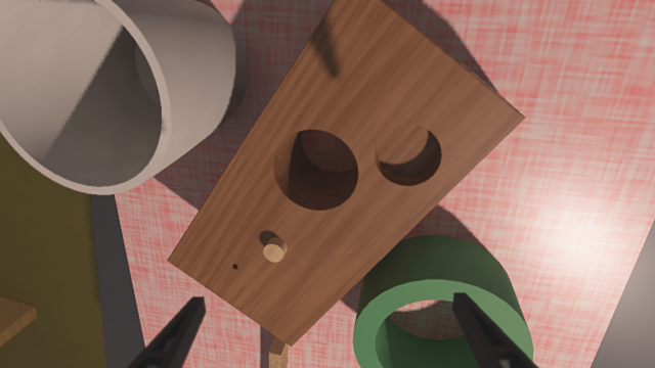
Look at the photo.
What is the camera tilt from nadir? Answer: 26°
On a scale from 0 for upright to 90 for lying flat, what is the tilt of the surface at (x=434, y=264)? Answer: 0°
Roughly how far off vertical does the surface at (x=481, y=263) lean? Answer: 0°
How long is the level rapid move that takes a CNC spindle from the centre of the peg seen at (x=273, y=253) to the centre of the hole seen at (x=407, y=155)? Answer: 8.8 cm
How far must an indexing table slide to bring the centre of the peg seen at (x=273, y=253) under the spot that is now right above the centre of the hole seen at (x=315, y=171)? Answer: 5.1 cm
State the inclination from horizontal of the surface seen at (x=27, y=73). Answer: 88°
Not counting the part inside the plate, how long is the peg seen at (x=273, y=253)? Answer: 0.7 cm
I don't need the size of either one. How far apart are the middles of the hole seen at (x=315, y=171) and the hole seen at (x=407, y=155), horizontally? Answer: 4.6 cm
